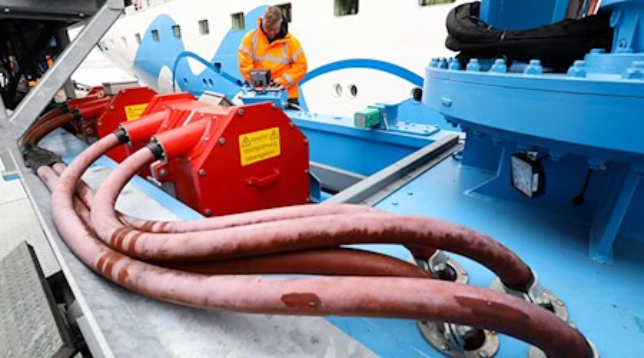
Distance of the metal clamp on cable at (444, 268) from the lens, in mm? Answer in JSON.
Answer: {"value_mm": 1002}
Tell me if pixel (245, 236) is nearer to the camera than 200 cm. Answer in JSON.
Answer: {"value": true}
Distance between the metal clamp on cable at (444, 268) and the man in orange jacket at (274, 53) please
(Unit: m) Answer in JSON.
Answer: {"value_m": 3.230}
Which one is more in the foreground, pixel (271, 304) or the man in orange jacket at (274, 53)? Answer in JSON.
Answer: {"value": "pixel (271, 304)"}
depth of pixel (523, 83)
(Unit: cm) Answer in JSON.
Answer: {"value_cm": 97.1}
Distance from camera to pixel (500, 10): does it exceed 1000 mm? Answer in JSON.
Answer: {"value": true}
